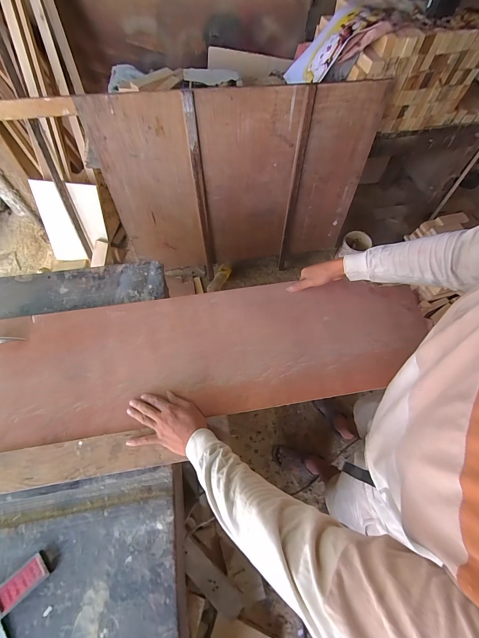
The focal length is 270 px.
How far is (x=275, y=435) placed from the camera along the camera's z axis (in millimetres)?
1413

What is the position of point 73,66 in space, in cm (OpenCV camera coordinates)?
(-82.4, -125.6, 133.0)

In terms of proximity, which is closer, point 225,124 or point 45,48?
point 225,124

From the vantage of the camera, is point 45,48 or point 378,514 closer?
point 378,514

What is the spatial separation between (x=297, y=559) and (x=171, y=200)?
1392 mm

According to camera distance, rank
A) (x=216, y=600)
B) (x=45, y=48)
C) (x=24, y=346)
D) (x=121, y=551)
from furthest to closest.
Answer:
(x=45, y=48) → (x=216, y=600) → (x=24, y=346) → (x=121, y=551)

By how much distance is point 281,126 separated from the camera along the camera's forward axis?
3.671 ft

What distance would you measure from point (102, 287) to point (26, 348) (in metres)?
0.219

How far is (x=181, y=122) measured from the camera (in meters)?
1.055

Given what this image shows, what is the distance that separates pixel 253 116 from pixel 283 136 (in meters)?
0.159

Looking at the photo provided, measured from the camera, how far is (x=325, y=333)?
66.0 centimetres

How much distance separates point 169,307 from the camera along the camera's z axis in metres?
0.684

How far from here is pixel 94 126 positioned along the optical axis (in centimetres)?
104.9

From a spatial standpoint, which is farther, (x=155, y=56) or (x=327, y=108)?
(x=155, y=56)

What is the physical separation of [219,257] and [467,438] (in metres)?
1.580

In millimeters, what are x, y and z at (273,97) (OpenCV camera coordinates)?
(133, -859, 1022)

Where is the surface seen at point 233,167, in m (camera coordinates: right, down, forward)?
(-0.028, -0.701, 1.224)

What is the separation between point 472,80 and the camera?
1.137 metres

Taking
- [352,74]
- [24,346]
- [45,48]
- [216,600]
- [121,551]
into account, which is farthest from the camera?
[45,48]

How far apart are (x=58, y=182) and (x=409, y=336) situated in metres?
1.790

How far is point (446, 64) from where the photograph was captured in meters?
1.062

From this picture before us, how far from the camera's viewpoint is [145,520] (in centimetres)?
50.9

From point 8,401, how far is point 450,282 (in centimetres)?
93.2
